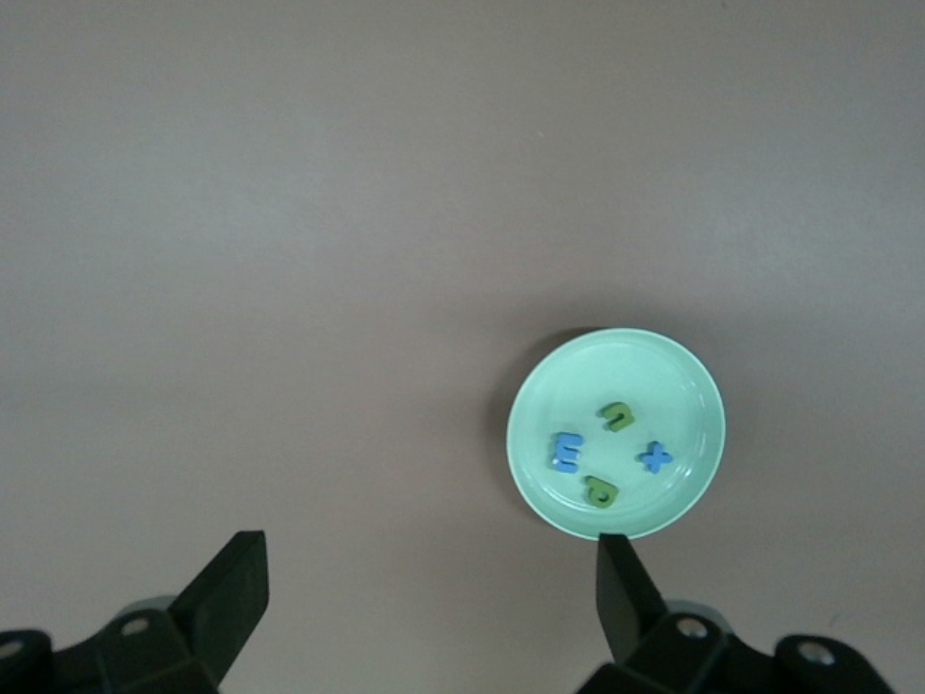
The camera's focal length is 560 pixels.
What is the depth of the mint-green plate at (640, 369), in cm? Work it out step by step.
Actual size ≈ 19.7 cm
Opposite edges: (508, 433), (724, 433)
Apparent size = 724 - 508 = 216 px
Depth = focal length × actual size / apparent size = 560 × 19.7 / 216 = 51.1 cm
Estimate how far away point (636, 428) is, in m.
0.527
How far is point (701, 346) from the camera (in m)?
0.524
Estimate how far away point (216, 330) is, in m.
0.502
